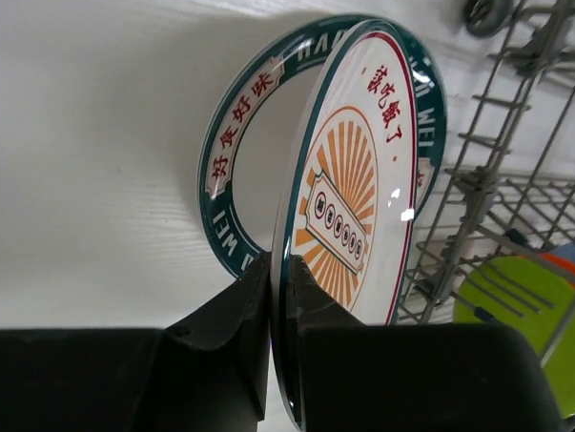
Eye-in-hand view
The direct distance between the spot at pixel (256, 41) and the teal-rimmed plate near (234, 168) works out to 7.4 cm.
From the lens, the sunburst plate near (353, 177) is about 20.9 cm away.
The depth of the grip near (238, 335) is 7.3 cm.
Of the spot at pixel (290, 192) and the teal-rimmed plate near (234, 168), nearest the camera position is the spot at pixel (290, 192).
The 3D distance between the grip near (238, 335) and the spot at pixel (459, 171) comes to 34.6 cm.
The distance from the camera to the spot at pixel (144, 150) is 21.2 cm.
